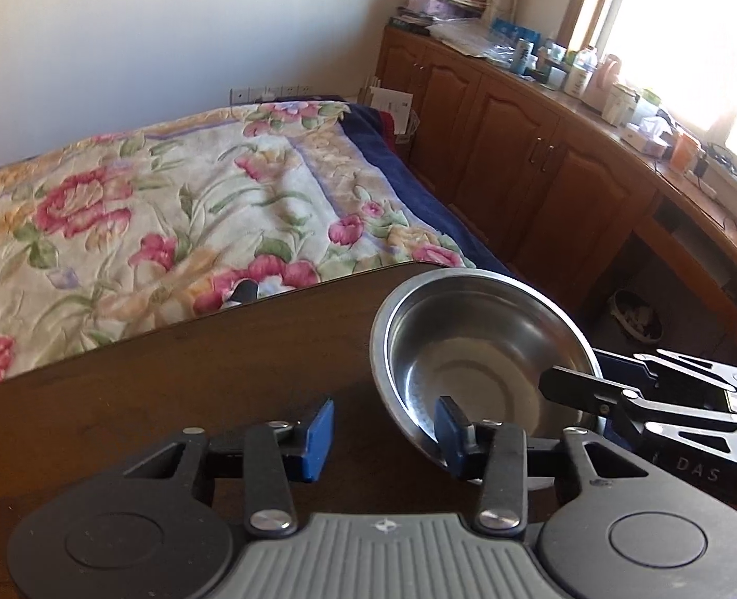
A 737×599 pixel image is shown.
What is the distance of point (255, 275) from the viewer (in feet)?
2.075

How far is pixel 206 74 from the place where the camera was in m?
1.473

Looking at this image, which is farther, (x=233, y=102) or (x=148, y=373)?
(x=233, y=102)

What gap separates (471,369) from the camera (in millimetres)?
212

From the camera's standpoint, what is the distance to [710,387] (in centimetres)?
14.6

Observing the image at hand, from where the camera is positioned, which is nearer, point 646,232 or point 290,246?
point 290,246

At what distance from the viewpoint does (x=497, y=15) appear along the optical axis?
4.506 feet

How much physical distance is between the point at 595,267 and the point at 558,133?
17.68 inches

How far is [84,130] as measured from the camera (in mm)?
1319

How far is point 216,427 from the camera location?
0.177m

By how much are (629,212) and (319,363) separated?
3.549 feet

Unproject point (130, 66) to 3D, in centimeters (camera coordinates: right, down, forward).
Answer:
(-106.7, -104.4, 124.6)

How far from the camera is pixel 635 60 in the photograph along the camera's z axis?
1091 millimetres

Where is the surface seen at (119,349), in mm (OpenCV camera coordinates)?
(-148, 27, 193)

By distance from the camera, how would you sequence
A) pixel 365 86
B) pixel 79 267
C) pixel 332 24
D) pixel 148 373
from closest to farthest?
pixel 148 373
pixel 79 267
pixel 332 24
pixel 365 86

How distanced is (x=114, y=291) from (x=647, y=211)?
1.263 m

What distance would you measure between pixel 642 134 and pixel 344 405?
1211 mm

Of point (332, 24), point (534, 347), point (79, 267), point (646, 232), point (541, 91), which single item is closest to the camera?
point (534, 347)

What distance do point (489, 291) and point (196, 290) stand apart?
49.7cm

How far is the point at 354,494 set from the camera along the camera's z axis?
168 mm

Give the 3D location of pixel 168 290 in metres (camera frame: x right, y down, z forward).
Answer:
(-0.325, -0.018, 0.570)

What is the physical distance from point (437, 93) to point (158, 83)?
4.165 feet

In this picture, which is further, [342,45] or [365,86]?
[365,86]
